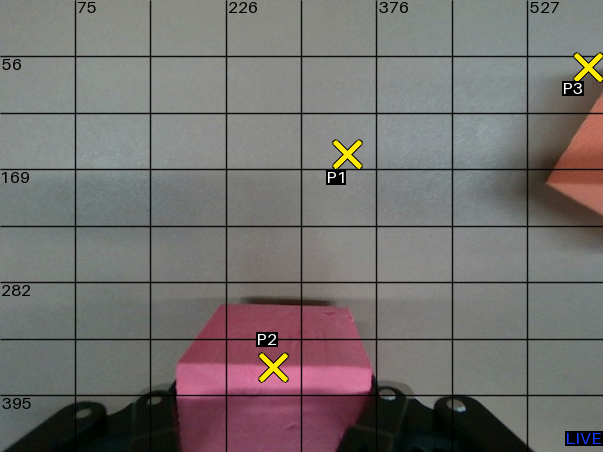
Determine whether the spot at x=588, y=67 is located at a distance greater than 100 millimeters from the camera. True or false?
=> True.
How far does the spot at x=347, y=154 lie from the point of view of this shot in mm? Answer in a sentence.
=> It's about 171 millimeters away.
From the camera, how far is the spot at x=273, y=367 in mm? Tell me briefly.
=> Maybe 108 millimeters.
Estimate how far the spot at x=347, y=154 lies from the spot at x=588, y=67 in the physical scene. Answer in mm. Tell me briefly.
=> roughly 114 millimeters
